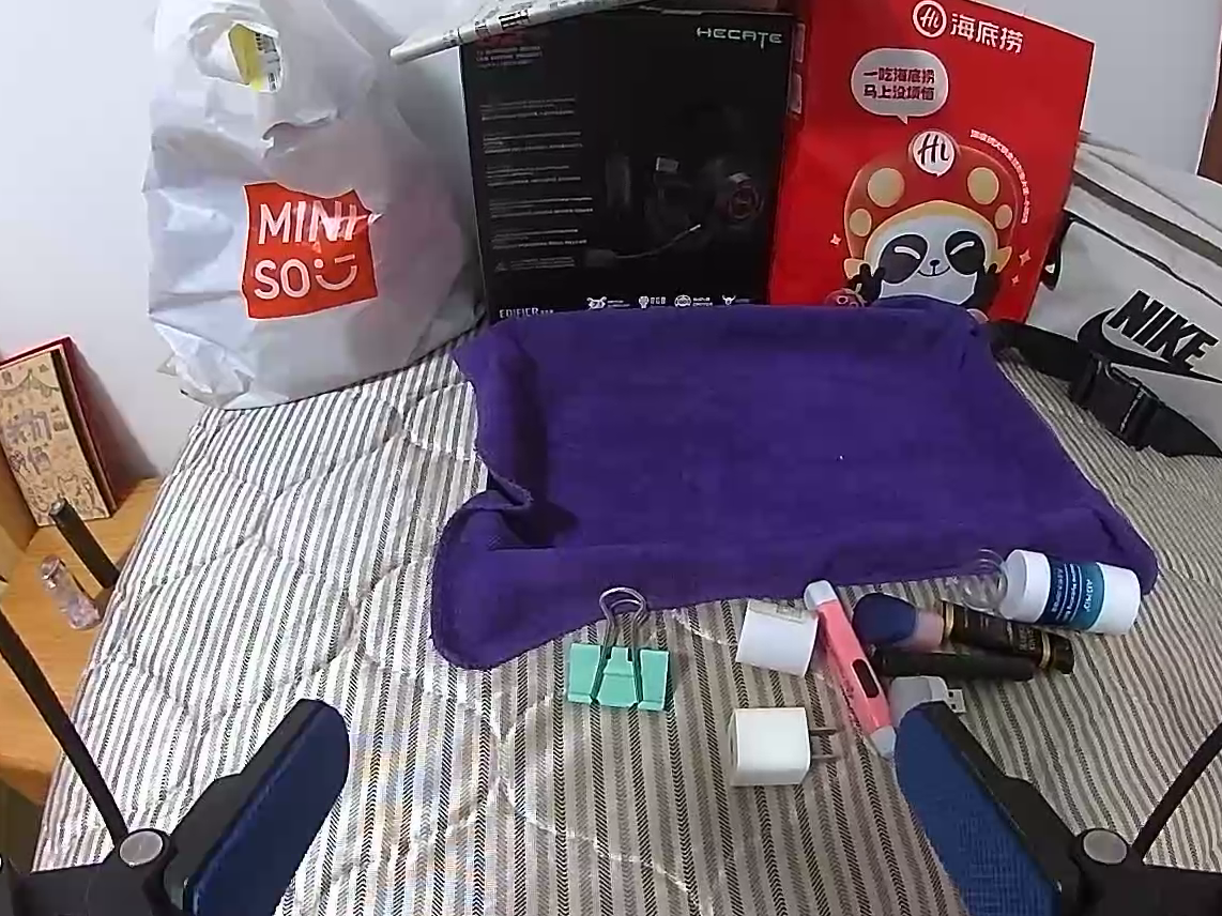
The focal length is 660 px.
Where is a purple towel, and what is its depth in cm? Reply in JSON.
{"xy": [684, 458], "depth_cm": 36.8}
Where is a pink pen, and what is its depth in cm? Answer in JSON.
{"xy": [850, 666], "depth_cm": 26.4}
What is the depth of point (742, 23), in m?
0.317
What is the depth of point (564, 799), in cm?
24.1
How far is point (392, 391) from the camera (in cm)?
42.8
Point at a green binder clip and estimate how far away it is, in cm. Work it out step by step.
Location: (607, 675)
Edge pixels: (574, 643), (665, 651)
Size in pixels = sqrt((665 - 574)**2 + (651 - 643)**2) = 91 px
Real size ~ 3.9 cm
Distance = focal length * real size / size in pixels = 660 * 3.9 / 91 = 28.3 cm
